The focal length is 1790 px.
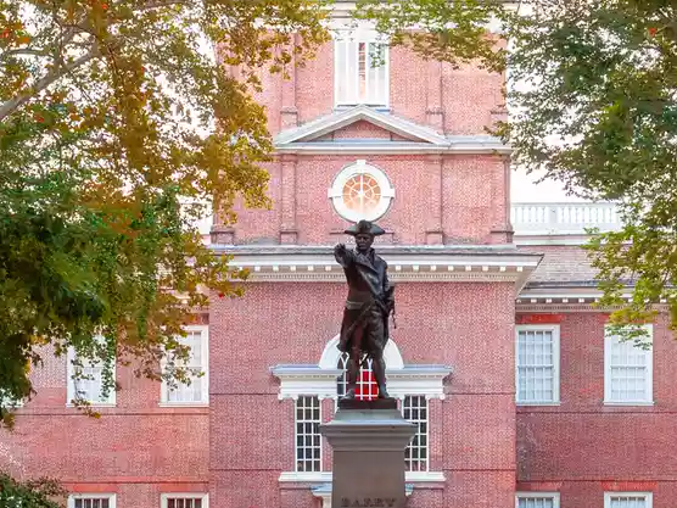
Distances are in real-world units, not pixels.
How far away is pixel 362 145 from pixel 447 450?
7.67 meters

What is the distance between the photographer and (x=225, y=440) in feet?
144

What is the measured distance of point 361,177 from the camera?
143 ft

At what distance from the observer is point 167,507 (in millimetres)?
45424

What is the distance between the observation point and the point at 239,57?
956 inches

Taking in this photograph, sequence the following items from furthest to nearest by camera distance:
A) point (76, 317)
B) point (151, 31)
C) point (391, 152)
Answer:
1. point (391, 152)
2. point (151, 31)
3. point (76, 317)

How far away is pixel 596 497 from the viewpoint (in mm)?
45499

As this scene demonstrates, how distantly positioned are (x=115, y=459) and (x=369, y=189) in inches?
379

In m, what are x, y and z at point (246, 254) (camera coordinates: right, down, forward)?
(-2.21, 0.00, 43.08)

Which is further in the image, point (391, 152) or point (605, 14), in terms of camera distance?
point (391, 152)

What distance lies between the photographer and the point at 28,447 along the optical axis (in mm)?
45790

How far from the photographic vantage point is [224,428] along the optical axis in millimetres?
43860

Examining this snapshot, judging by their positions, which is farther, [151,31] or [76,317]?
[151,31]

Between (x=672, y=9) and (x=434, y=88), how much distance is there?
20.7 meters

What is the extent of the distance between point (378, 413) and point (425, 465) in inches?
772

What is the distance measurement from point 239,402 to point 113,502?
446cm

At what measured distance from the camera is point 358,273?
80.2 ft

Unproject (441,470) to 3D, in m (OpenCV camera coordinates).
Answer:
(2.49, 5.25, 43.17)

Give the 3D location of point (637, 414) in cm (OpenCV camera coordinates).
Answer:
(764, 411, 4553)

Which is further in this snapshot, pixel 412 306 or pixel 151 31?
pixel 412 306

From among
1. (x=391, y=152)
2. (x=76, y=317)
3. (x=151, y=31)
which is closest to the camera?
(x=76, y=317)

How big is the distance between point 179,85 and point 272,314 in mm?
17096

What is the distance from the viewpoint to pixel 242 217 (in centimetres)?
4416
